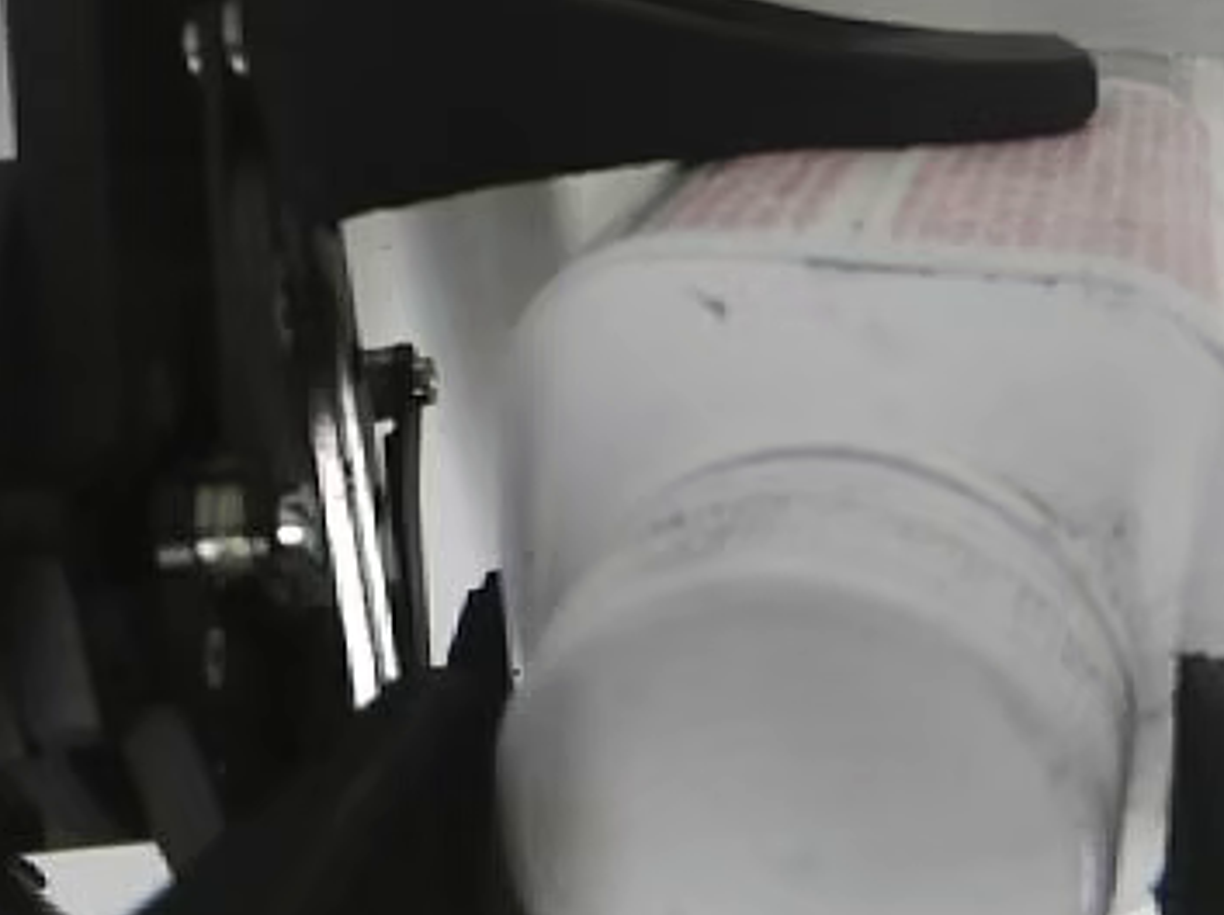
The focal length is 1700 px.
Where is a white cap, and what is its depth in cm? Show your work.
Location: (820, 861)
Edge pixels: (508, 730), (1117, 806)
Size in the image = √((1117 − 508)² + (806 − 730)²) = 614 px
Real size ≈ 3.5 cm
Depth = focal length × real size ÷ size in the image = 1700 × 3.5 ÷ 614 = 9.7 cm
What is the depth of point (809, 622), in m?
0.09
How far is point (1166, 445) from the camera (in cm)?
11.2
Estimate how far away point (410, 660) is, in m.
0.18
